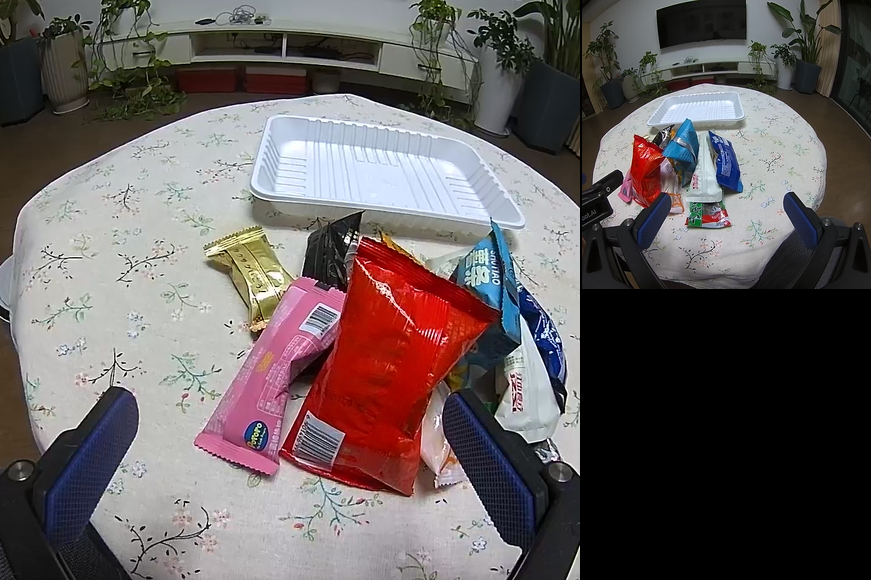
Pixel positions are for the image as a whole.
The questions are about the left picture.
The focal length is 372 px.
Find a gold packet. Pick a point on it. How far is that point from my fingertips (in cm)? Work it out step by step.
Where the fingertips would meet: pixel (288, 384), depth ≈ 13.1 cm
Gold packet: pixel (251, 277), depth ≈ 25.7 cm
Forward = object depth - fingertip depth = 25.7 - 13.1 = 12.6 cm
Right of the fingertips ≈ -2.6 cm
Down from the fingertips ≈ -4.2 cm
Distance = √(forward² + right² + down²) = √(12.6² + (-2.6)² + (-4.2)²) = 13.5 cm
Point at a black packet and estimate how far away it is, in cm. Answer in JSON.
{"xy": [332, 256], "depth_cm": 25.7}
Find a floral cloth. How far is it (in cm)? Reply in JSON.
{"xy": [157, 322], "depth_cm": 24.9}
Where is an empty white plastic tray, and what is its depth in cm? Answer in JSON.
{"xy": [386, 172], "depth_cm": 41.5}
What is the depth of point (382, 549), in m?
0.15
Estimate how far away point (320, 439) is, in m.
0.18
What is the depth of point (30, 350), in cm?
22.0
